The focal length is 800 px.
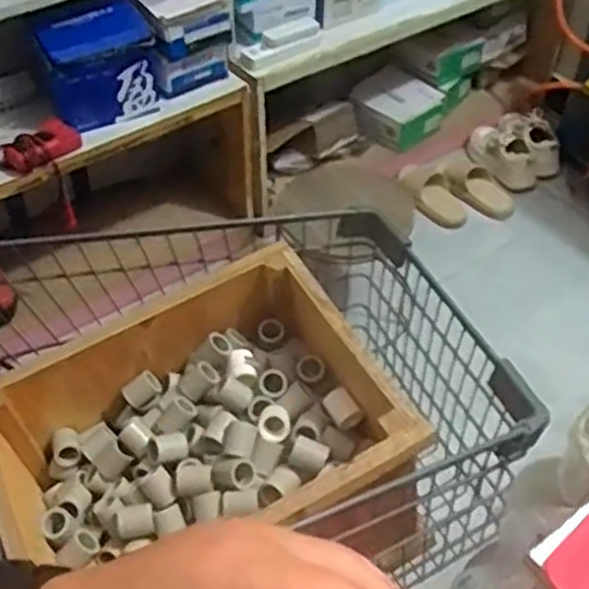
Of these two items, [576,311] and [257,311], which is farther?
[576,311]

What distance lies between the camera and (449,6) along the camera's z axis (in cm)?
205.6

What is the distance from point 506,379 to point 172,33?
1.011 m

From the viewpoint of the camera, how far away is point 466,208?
2.142 m

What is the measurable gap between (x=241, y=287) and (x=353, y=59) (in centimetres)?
116.9

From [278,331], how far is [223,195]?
986 millimetres

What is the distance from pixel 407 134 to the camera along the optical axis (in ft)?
7.259

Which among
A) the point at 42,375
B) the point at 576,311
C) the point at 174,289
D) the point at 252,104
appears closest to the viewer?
the point at 42,375

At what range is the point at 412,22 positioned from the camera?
6.537 ft

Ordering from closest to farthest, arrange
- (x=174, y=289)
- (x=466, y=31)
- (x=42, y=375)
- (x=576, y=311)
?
(x=42, y=375), (x=174, y=289), (x=576, y=311), (x=466, y=31)

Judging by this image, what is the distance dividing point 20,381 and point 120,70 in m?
0.843

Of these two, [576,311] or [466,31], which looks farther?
[466,31]

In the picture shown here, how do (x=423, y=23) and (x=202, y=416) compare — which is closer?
(x=202, y=416)

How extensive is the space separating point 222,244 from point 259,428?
0.223m

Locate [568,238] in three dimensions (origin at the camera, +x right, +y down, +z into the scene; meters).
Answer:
(0.696, -0.145, 2.081)

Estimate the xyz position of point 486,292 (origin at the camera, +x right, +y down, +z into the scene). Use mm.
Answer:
(466, -4, 1975)

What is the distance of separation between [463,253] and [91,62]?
105.2 centimetres

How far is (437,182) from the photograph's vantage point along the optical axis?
2.184m

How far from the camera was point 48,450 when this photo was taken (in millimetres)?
954

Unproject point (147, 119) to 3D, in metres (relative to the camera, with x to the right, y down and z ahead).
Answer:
(-0.297, -0.355, 1.593)

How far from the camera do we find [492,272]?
6.606ft

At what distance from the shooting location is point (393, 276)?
1033mm

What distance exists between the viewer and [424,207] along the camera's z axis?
2109 millimetres
